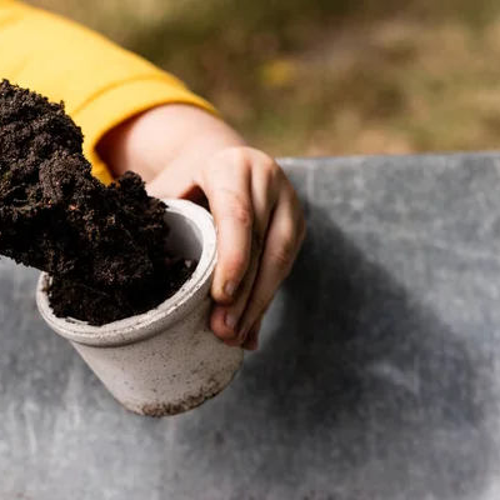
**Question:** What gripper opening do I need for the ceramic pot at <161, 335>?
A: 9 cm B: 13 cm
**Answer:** A: 9 cm

